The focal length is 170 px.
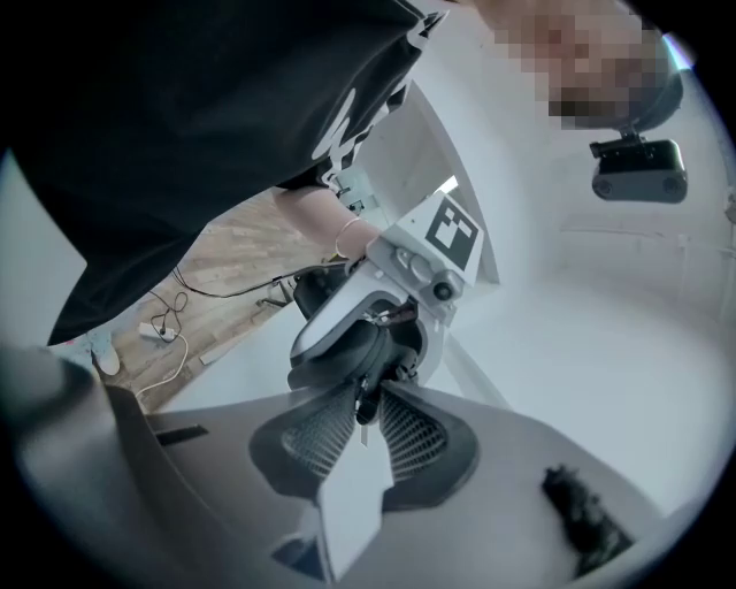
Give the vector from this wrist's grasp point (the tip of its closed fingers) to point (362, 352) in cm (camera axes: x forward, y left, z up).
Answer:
(0.5, -0.2, 1.3)

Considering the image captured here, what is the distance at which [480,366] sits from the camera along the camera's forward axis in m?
0.92

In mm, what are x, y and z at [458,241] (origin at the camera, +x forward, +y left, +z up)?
(142, -79, 47)

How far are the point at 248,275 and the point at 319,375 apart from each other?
170.2 cm

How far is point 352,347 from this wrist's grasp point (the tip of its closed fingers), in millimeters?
18

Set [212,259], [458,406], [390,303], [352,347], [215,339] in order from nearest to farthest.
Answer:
1. [458,406]
2. [352,347]
3. [390,303]
4. [215,339]
5. [212,259]

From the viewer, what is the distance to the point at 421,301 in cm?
15.3

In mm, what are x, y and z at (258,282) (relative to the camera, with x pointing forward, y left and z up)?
(1483, 1069, 104)

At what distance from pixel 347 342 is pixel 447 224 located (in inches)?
5.09

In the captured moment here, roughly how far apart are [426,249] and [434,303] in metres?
0.05

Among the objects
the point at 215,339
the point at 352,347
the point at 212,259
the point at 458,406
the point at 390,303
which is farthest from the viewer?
the point at 212,259

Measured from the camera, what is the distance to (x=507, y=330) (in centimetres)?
103.2

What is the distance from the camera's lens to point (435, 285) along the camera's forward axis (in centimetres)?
14.5

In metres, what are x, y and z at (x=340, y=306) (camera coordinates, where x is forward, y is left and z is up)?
(0.123, 0.021, -0.010)

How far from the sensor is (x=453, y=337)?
4.227 ft

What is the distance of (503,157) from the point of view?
3.474ft

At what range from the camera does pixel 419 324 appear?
152 millimetres

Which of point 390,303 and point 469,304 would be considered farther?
point 469,304

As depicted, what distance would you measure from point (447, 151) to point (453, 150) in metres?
0.09

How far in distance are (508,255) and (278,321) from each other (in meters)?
1.72

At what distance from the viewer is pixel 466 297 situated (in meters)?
1.41

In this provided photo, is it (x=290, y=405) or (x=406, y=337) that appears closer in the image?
(x=290, y=405)

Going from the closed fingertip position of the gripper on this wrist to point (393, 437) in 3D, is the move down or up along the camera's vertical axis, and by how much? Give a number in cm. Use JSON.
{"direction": "down", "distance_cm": 2.8}

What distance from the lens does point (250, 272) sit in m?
1.43

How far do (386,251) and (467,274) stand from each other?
0.07m

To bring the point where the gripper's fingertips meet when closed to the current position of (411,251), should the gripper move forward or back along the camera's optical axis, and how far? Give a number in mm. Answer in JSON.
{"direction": "forward", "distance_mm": 38}
